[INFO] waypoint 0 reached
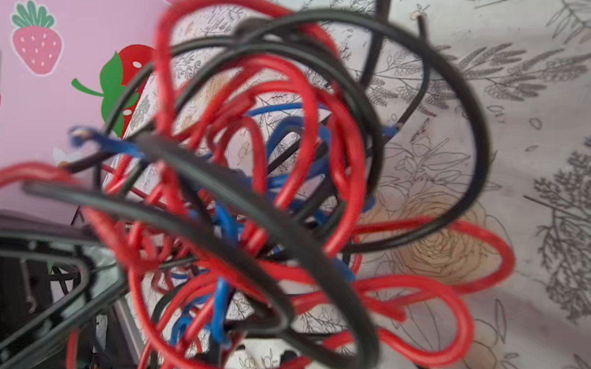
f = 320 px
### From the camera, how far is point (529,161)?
139 millimeters

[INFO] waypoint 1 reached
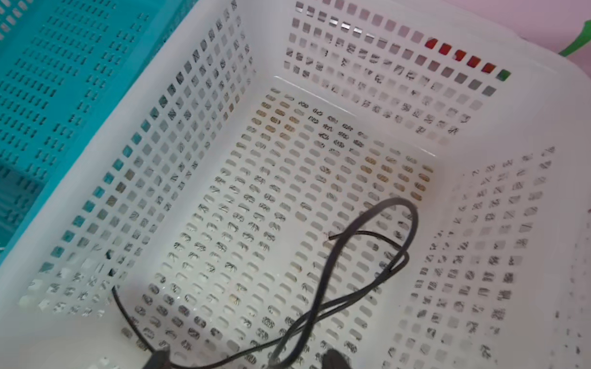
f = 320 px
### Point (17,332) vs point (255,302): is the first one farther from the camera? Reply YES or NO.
NO

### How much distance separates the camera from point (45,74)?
316 millimeters

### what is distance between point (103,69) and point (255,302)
279 millimeters

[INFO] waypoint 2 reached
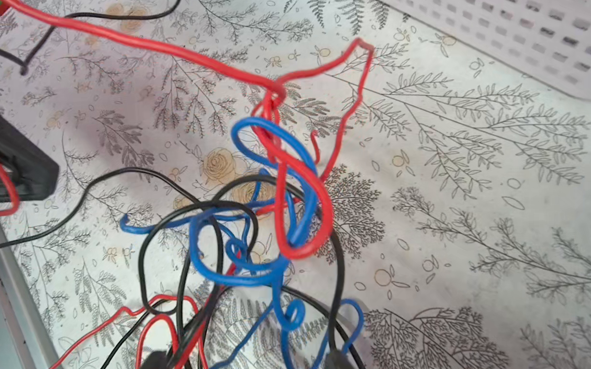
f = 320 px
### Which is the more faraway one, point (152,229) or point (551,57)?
Point (152,229)

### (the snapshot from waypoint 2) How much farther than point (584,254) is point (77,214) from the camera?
68 millimeters

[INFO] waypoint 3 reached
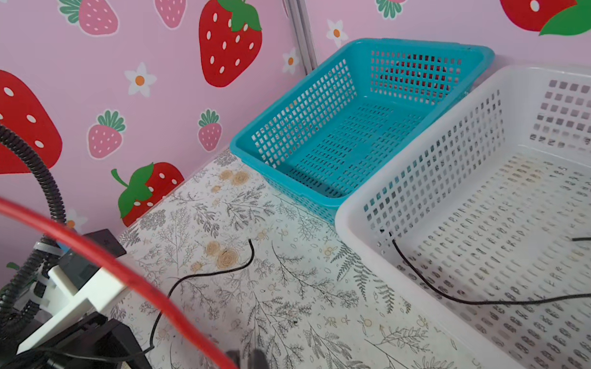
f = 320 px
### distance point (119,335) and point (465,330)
276 millimeters

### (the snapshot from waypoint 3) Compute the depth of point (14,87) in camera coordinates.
474 millimeters

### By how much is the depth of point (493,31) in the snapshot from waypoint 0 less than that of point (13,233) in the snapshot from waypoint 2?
100 millimeters

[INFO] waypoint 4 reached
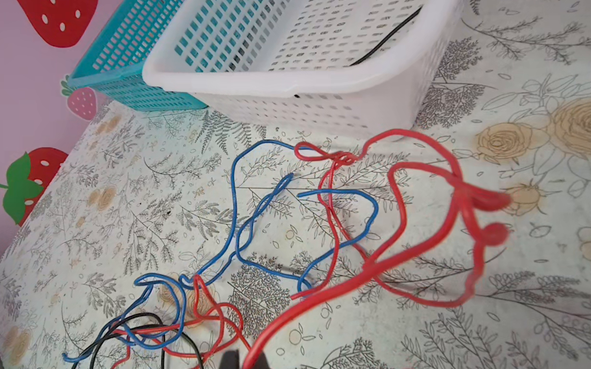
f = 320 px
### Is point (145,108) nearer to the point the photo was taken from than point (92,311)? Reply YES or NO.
NO

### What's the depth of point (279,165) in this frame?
306 millimeters

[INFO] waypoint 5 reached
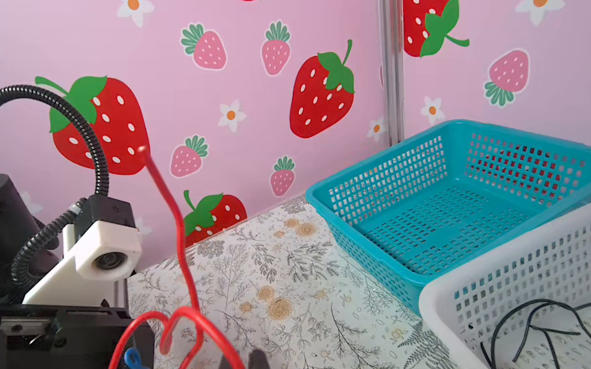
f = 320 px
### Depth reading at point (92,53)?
517 millimeters

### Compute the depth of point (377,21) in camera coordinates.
771 millimeters

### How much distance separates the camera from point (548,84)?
583 millimeters

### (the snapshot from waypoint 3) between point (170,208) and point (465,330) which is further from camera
Point (170,208)

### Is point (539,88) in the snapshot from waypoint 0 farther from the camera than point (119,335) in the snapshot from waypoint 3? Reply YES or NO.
NO

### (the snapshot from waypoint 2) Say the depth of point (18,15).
406 millimeters

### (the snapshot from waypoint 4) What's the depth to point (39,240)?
472 millimeters

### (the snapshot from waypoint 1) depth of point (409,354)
234 millimeters

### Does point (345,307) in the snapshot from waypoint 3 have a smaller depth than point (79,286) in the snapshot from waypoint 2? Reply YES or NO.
NO

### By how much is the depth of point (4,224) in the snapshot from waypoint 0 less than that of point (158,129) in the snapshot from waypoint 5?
514 millimeters

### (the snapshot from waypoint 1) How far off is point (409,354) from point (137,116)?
236 millimeters

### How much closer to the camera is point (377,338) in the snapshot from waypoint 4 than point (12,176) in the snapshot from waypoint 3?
311 millimeters

